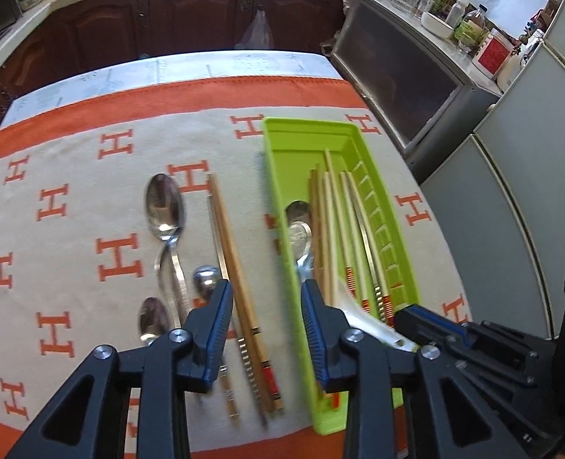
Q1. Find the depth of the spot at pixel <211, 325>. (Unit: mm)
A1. approximately 87 mm

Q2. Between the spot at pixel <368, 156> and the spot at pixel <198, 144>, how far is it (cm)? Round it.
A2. approximately 20 cm

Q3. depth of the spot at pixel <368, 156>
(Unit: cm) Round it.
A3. approximately 27 cm

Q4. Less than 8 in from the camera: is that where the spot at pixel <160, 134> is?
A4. no

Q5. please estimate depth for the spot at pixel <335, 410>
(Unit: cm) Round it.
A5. approximately 19 cm

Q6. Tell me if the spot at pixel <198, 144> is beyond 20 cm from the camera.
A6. yes

